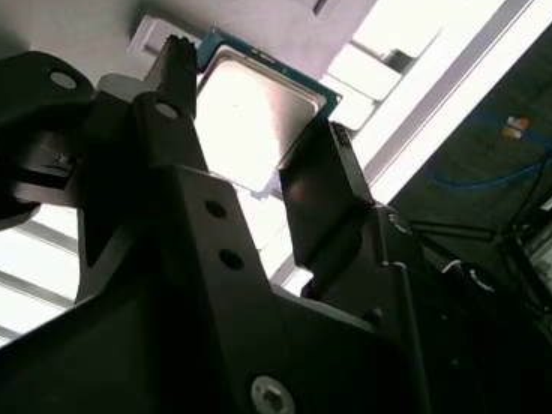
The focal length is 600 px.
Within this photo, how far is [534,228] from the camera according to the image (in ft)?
4.35

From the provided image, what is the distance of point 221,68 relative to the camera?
0.456 feet

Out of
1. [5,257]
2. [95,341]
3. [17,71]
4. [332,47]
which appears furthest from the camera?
[5,257]

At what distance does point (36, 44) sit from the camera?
8.77 inches

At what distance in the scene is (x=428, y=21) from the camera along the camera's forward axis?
24.1 cm

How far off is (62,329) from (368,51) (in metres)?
0.20

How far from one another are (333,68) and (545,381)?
169 mm

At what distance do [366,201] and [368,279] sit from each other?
0.02 meters

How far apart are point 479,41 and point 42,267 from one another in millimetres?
234

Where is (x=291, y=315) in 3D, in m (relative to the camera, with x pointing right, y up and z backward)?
(0.002, -0.015, -0.086)

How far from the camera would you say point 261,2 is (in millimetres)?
221

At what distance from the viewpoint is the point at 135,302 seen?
77 millimetres

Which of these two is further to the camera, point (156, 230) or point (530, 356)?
point (530, 356)

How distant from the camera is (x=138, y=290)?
0.08 m

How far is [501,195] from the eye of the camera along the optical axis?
1410 mm

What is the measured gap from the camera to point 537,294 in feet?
3.86

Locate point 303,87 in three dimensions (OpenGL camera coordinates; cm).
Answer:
(0.7, 2.9, -14.6)

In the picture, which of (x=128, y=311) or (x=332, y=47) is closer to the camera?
(x=128, y=311)

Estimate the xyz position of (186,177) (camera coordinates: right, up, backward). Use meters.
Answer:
(-0.014, 0.005, -0.091)

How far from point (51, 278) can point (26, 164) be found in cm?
22.3

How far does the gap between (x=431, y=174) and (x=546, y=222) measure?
9.70 inches

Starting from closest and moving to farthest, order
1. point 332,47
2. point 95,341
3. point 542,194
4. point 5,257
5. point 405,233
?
point 95,341 < point 405,233 < point 332,47 < point 5,257 < point 542,194
